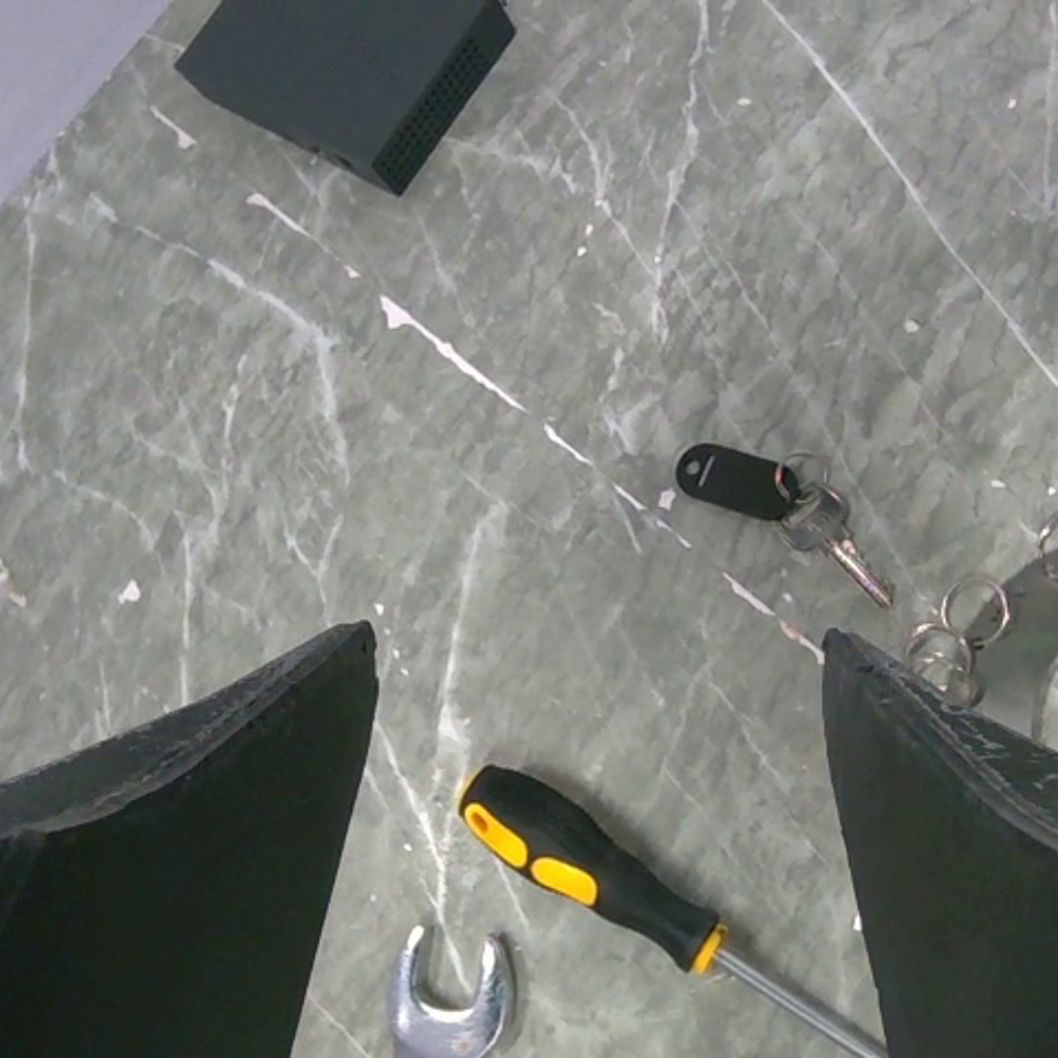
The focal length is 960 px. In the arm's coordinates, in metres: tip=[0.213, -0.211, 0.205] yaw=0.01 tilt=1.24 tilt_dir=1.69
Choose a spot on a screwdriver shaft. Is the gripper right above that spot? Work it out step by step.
Screwdriver shaft: pixel (790, 1001)
Spot straight below the gripper: (787, 764)
Error right in the image: about -0.002 m
Error up in the image: about -0.074 m
Image right, in the arm's axes = (cos(yaw), sin(yaw)) = (cos(0.01), sin(0.01)) = (1.000, 0.010)
Image up, in the arm's axes = (-sin(yaw), cos(yaw)) = (-0.010, 1.000)
Move = error right * image right + error up * image up = -0.002 * (1.000, 0.010) + (-0.074) * (-0.010, 1.000) = (-0.001, -0.074) m
Target = tip + move = (0.213, -0.211) + (-0.001, -0.074) = (0.212, -0.285) m
Distance to move = sqrt((-0.001)^2 + (-0.074)^2) = 0.074 m
Lined up (within 0.02 m)? 0.074 >= 0.02, so no
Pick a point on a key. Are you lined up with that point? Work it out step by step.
Key: pixel (814, 530)
Spot straight below the gripper: (787, 764)
Error right in the image: about 0.014 m
Error up in the image: about 0.081 m
Image right, in the arm's axes = (cos(yaw), sin(yaw)) = (cos(0.01), sin(0.01)) = (1.000, 0.010)
Image up, in the arm's axes = (-sin(yaw), cos(yaw)) = (-0.010, 1.000)
Move = error right * image right + error up * image up = 0.014 * (1.000, 0.010) + 0.081 * (-0.010, 1.000) = (0.013, 0.081) m
Target = tip + move = (0.213, -0.211) + (0.013, 0.081) = (0.226, -0.130) m
Distance to move = sqrt(0.013^2 + 0.081^2) = 0.082 m
Lined up (within 0.02 m)? 0.082 >= 0.02, so no
